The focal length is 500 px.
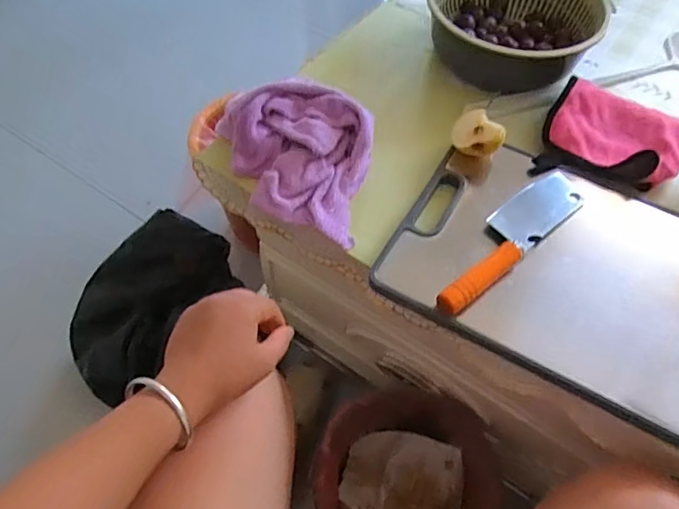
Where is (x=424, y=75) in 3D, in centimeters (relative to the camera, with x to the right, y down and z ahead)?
(11.6, -24.4, 68.4)

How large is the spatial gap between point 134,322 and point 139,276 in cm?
7.9

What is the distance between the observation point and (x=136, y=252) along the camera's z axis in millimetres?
856

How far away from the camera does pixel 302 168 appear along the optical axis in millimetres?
543

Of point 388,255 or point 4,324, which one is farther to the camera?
point 4,324

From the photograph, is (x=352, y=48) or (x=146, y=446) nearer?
(x=146, y=446)

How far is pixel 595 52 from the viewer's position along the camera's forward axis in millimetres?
701

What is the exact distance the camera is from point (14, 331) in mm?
1074

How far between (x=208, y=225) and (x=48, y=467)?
70.1cm

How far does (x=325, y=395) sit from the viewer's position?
0.866 meters

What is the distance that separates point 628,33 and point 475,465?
0.657m

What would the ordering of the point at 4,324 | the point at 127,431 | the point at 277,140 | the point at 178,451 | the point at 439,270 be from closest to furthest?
the point at 127,431 < the point at 178,451 < the point at 439,270 < the point at 277,140 < the point at 4,324

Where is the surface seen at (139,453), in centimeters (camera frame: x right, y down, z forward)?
(-14.0, 14.0, 35.8)

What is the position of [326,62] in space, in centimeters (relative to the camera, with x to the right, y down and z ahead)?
(-1.7, -26.0, 68.5)

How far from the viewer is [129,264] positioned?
86.2 cm

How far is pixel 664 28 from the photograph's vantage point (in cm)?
73.0

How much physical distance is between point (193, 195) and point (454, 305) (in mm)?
659

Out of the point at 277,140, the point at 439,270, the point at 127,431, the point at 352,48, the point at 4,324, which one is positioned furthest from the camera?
the point at 4,324

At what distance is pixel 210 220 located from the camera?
0.998 metres

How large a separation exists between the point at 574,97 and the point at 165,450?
1.871 feet

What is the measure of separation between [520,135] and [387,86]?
18.6cm

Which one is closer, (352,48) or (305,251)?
(305,251)

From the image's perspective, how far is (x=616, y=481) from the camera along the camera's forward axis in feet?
1.354
